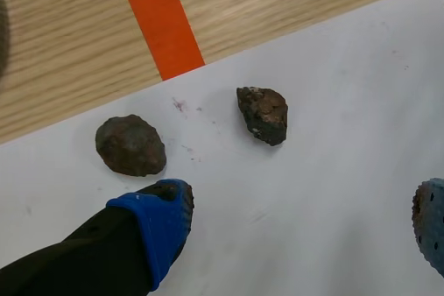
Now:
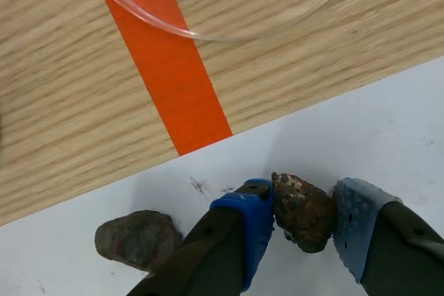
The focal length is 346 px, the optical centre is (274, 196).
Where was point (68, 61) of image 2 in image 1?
[77, 4]
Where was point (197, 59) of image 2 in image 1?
[179, 7]
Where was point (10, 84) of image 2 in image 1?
[24, 19]
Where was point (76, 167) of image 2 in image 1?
[75, 91]
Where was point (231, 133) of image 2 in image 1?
[204, 63]
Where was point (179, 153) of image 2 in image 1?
[163, 79]
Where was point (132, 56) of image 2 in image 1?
[129, 2]
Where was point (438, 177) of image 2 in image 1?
[351, 97]
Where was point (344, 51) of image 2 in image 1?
[282, 6]
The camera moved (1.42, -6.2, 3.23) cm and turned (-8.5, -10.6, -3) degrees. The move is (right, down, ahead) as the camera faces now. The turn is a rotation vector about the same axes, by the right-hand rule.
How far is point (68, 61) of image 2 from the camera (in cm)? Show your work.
In image 1: (77, 4)
Lens distortion: small
Corrected for the turn = (77, 4) rotated by (8.5, 10.6, 3) degrees = (151, -58)
Shift in y = -58 − 61 = -119 px
Pixels from centre = -58 − 196 = -254 px
Depth = (focal length × move down − pixels from centre × move ahead) ÷ shift = (346 × (-6.2) − (-254) × 3.23) ÷ (-119) = (-2145.2 − (-820.42)) ÷ (-119) = -1324.78 ÷ (-119) = 11.1 cm
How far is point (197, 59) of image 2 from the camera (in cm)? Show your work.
In image 1: (179, 7)
Lens distortion: small
Corrected for the turn = (179, 7) rotated by (8.5, 10.6, 3) degrees = (251, -62)
Shift in y = -62 − 59 = -121 px
Pixels from centre = -62 − 196 = -258 px
Depth = (focal length × move down − pixels from centre × move ahead) ÷ shift = (346 × (-6.2) − (-258) × 3.23) ÷ (-121) = (-2145.2 − (-833.34)) ÷ (-121) = -1311.86 ÷ (-121) = 10.8 cm
